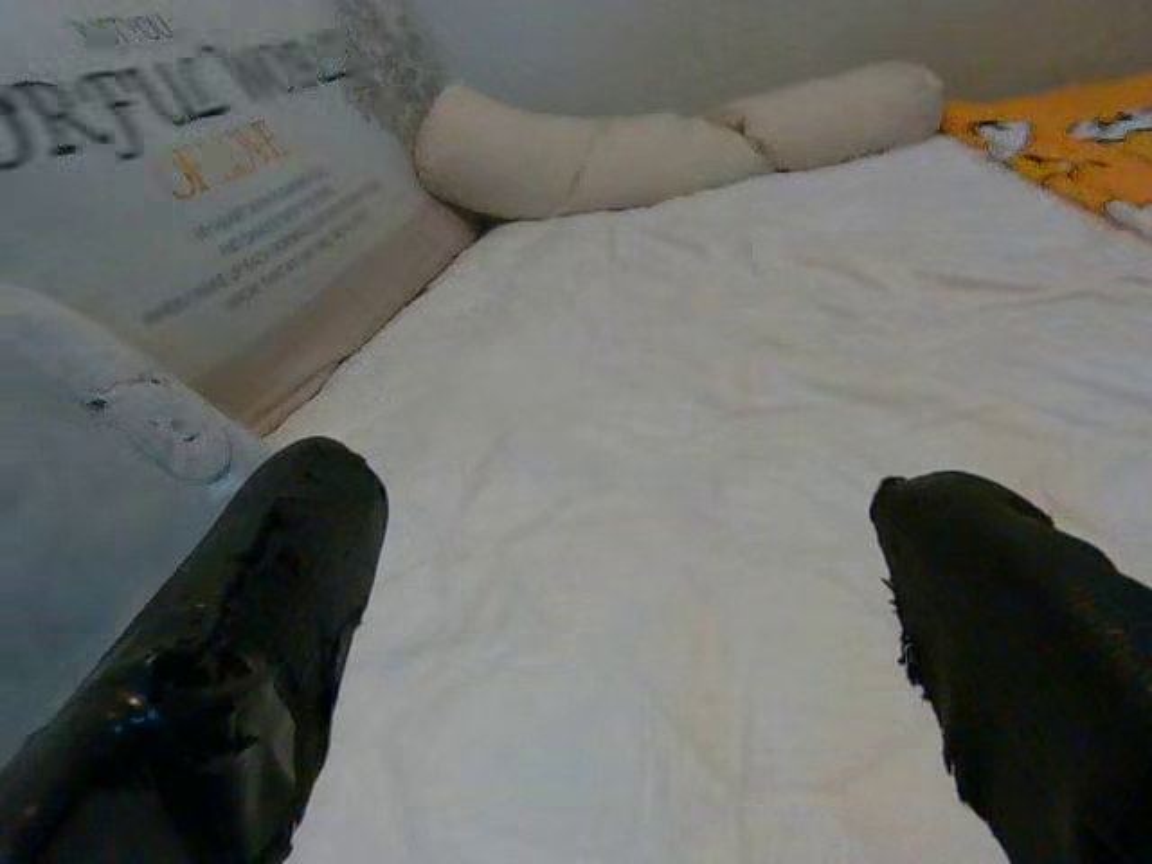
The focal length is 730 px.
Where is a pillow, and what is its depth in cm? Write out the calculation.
Position in the image: (870, 108)
Endpoints: (751, 139), (941, 92)
Size in the image = √((941 - 751)² + (139 - 92)²) = 196 px
Physical size ≈ 24.8 cm
Depth = focal length · physical size / size in the image = 730 · 24.8 / 196 = 92.4 cm
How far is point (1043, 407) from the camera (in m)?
0.432
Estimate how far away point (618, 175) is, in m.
1.016
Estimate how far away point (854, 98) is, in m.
0.958
